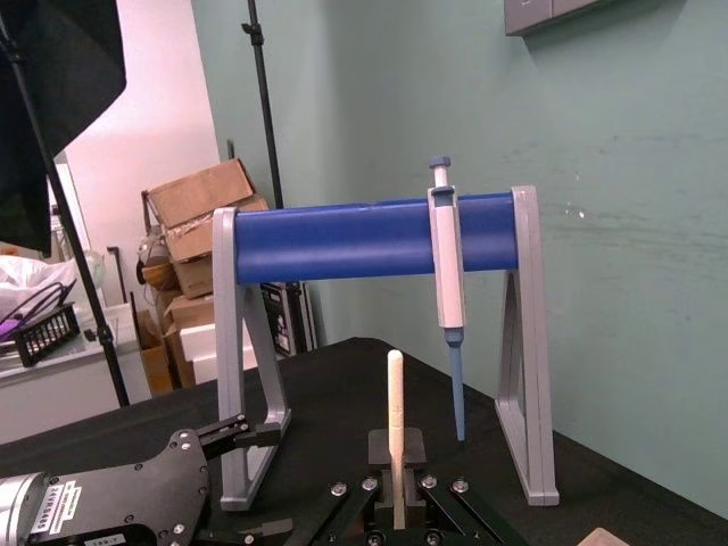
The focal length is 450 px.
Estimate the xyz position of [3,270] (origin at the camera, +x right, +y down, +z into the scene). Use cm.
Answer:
(-96.8, -2.7, 117.8)

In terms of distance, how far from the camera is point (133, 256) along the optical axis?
7.709 feet

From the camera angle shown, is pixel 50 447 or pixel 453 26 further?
pixel 453 26

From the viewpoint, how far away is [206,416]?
23.03 inches

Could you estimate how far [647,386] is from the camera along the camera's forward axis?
68.0cm

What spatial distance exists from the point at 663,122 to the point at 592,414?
48.4cm

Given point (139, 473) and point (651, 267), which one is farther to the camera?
point (651, 267)

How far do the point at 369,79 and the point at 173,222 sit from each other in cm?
92.5

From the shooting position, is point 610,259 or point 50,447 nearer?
point 50,447

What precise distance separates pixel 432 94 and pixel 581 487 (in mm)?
788

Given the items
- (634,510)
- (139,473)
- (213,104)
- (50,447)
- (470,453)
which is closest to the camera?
(139,473)

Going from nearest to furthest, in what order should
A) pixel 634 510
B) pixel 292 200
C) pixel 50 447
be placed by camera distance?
pixel 634 510
pixel 50 447
pixel 292 200

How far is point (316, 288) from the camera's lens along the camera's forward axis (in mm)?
1700

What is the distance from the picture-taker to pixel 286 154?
1665 mm

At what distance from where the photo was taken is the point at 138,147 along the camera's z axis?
2281 millimetres

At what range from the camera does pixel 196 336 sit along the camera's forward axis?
1597 mm

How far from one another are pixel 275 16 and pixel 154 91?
111.4 cm

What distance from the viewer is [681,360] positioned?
630mm

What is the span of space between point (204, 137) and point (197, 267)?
1.097 m

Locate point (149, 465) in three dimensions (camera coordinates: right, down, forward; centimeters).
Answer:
(-14.4, 12.2, 29.2)

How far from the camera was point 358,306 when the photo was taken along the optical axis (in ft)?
4.740

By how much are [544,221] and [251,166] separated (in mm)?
1593

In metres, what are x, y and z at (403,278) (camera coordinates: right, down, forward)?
(0.092, -0.006, 1.188)
